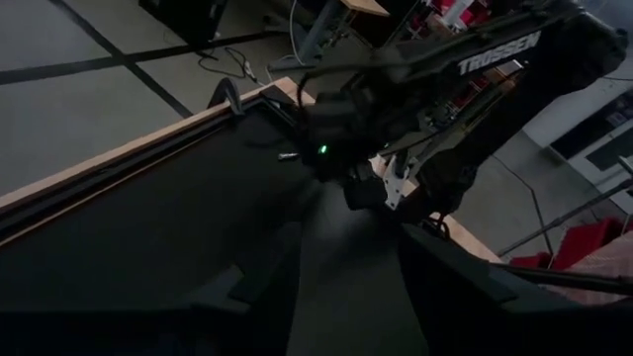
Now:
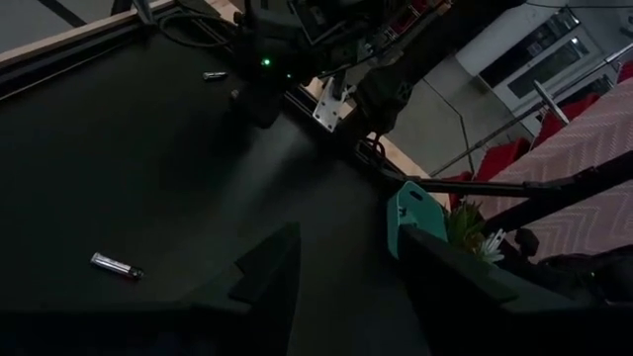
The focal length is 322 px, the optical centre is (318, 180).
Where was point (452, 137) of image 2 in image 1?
[523, 212]
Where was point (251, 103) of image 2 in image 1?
[320, 183]
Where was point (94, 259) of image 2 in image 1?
hidden
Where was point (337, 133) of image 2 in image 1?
[400, 210]
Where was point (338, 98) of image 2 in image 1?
[401, 176]
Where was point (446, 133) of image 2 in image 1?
[516, 207]
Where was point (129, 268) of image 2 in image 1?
hidden
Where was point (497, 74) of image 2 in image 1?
[573, 145]
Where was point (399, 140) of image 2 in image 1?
[462, 217]
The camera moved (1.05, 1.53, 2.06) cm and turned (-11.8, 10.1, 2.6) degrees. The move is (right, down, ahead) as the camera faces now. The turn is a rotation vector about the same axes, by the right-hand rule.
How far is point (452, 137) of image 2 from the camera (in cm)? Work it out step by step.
In image 1: (523, 212)
Lens distortion: small
Corrected for the turn = (523, 212) rotated by (11.8, -10.1, -2.6) degrees = (451, 138)
Shift in x = 451 - 452 = -1 px, too small to triangulate
Estimated depth ~ 348.9 cm
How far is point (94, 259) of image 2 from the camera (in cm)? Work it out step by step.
In image 1: hidden, so can't triangulate
Estimated depth ~ 28.2 cm
